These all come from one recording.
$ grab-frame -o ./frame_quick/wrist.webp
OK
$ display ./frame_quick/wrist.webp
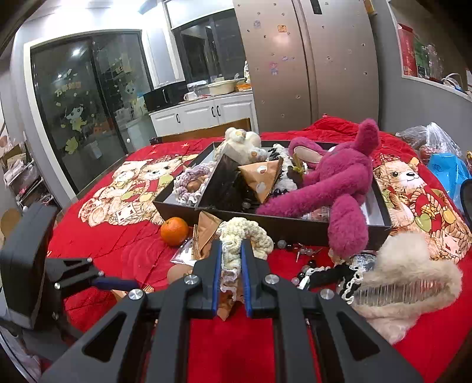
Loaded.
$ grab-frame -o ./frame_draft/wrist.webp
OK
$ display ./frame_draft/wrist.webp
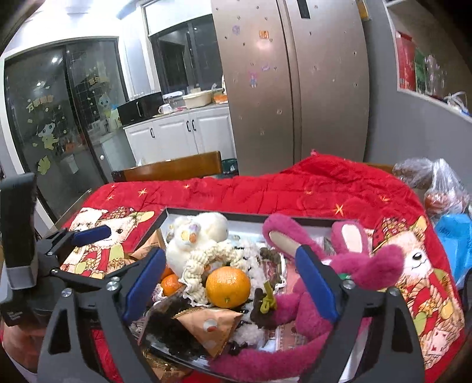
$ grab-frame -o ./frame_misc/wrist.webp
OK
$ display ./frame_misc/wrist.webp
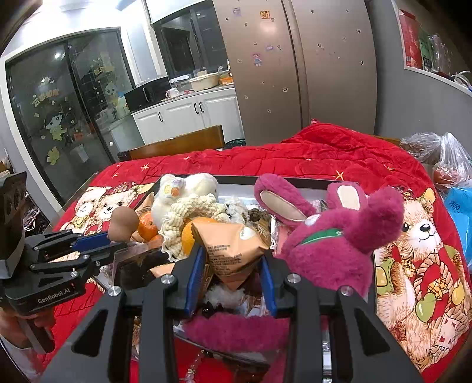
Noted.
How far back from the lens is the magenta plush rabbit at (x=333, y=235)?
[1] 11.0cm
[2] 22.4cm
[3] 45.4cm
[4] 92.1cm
1
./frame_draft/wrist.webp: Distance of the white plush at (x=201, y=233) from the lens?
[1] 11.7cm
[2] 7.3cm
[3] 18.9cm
3
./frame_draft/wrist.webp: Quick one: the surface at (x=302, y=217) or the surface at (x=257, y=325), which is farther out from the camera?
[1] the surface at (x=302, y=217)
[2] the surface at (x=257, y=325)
1
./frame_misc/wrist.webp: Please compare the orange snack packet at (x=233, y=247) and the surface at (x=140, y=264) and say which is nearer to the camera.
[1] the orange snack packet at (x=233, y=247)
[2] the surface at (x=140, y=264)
1
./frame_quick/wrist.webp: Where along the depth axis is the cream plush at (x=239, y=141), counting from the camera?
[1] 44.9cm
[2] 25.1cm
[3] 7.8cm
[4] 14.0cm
2
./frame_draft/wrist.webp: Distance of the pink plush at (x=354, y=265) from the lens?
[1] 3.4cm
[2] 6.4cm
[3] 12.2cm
3
